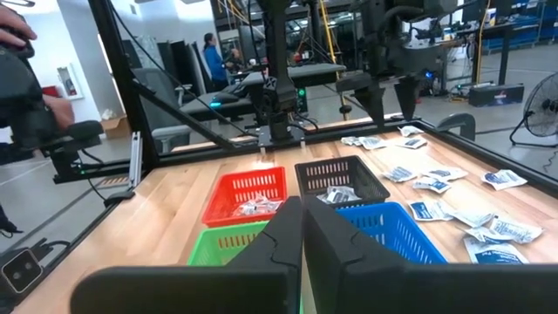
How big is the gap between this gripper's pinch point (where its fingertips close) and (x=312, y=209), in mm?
20

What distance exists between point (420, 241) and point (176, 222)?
1.236ft

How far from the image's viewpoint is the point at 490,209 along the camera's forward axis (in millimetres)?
385

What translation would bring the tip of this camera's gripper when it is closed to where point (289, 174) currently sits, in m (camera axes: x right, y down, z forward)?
(0.014, 0.017, 0.489)

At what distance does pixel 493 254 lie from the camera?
0.992ft

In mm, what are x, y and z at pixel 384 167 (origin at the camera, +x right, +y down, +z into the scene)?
(213, 19, 560)

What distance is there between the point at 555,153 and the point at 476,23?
2.026 m

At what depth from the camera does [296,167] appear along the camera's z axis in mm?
497

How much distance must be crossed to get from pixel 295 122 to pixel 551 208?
56.3cm

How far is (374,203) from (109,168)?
67.8cm

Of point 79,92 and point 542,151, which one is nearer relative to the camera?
point 542,151

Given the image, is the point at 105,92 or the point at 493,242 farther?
the point at 105,92

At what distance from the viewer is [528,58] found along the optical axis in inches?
168.40

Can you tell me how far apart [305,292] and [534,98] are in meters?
3.094

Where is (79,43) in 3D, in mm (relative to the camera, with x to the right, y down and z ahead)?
(-2539, -1477, 3602)

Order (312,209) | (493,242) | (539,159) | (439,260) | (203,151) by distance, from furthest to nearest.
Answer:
(539,159)
(203,151)
(493,242)
(439,260)
(312,209)

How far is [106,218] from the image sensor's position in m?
0.540

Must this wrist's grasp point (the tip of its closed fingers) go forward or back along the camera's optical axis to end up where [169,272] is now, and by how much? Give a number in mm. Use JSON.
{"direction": "back", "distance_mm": 75}

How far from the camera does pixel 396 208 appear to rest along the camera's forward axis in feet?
1.075

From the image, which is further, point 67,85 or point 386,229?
point 67,85

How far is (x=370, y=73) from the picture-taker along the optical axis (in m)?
0.444

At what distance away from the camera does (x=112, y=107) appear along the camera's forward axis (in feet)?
13.337

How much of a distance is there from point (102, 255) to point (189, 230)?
0.432 ft

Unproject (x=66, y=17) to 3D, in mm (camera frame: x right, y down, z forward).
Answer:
(-2583, -1720, 3438)

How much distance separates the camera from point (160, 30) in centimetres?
367.1

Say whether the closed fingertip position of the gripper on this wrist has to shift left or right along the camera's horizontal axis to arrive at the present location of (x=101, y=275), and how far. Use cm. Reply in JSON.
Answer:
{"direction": "left", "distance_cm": 3.2}

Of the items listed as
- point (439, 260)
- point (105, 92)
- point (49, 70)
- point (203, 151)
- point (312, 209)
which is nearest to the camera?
point (312, 209)
